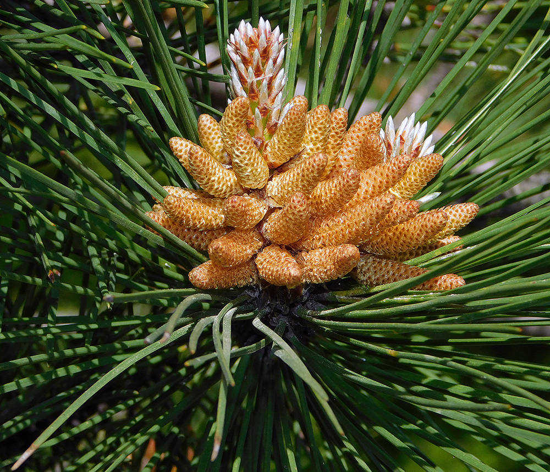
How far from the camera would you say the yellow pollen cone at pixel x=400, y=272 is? 15.4 centimetres
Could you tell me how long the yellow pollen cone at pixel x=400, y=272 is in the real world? 2.2 centimetres
